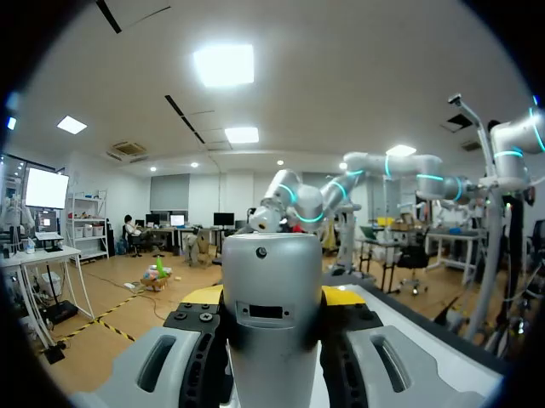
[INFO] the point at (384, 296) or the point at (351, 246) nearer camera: The point at (384, 296)
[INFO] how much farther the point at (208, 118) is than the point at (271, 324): 239 cm
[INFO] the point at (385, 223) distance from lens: 424 cm
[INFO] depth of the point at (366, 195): 474 cm
